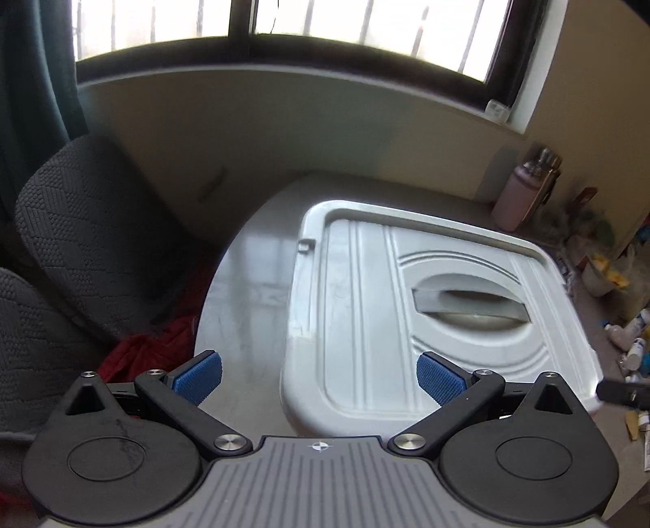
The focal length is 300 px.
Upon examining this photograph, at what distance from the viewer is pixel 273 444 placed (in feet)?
0.200

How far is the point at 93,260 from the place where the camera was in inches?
20.27

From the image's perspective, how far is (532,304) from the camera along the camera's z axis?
244mm

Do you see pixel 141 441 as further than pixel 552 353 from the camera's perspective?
No

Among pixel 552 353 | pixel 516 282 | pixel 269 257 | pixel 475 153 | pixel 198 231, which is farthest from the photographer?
pixel 198 231

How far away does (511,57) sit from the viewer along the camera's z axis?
1.733ft

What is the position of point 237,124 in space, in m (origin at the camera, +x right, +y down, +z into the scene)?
(-0.191, -0.366, 0.632)

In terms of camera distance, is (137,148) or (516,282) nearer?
(516,282)

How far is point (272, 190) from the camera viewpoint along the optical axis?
767 millimetres

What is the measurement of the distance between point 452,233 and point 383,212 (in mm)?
80

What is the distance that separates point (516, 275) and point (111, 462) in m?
0.343

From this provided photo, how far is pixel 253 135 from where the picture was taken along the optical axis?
25.76 inches

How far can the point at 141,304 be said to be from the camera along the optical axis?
0.633 metres

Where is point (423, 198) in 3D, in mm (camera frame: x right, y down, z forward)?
(258, -202, 707)

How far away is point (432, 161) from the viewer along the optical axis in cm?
68.5

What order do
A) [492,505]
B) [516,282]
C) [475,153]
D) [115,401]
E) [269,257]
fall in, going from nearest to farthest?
[492,505] < [115,401] < [516,282] < [269,257] < [475,153]

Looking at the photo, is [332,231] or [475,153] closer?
[332,231]

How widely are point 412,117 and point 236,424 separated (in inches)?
27.11

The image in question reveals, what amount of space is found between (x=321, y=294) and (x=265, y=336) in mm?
203

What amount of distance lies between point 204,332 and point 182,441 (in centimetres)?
35.2

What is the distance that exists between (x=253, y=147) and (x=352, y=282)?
580 millimetres

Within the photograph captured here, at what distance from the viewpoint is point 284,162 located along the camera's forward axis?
2.327 ft

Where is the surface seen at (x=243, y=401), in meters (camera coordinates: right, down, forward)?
(-0.089, 0.144, 0.333)
